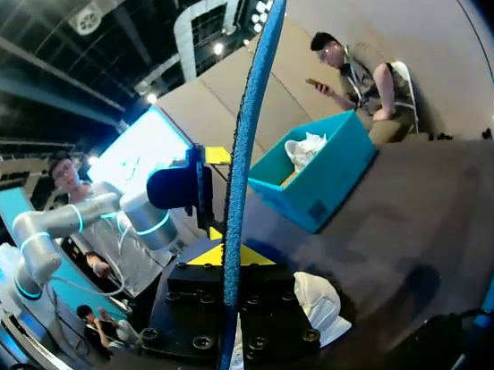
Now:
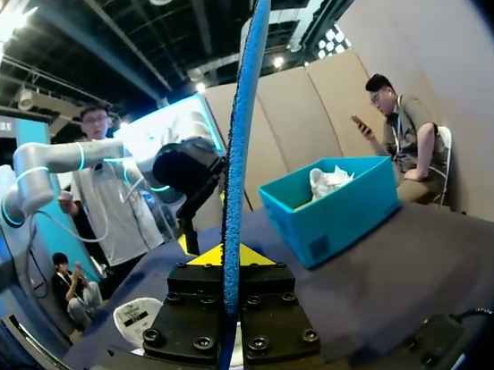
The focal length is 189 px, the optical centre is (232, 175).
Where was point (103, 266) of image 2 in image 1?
[125, 302]
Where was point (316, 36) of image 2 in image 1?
[247, 12]
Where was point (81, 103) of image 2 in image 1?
[45, 154]
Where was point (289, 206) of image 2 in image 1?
[277, 183]
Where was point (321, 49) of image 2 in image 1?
[256, 23]
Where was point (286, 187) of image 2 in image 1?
[268, 166]
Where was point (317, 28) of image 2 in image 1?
[246, 4]
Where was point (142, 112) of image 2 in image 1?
[105, 141]
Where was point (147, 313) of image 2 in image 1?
hidden
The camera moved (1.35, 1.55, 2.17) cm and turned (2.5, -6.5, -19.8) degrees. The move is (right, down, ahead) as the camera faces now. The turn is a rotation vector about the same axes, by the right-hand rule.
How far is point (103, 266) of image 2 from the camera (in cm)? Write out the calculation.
Same point in image 1: (125, 302)
Lens distortion: too large to triangulate
Depth by eye ~ 205.2 cm
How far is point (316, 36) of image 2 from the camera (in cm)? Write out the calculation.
Same point in image 1: (247, 12)
Lens distortion: too large to triangulate
Depth by eye ~ 404.1 cm
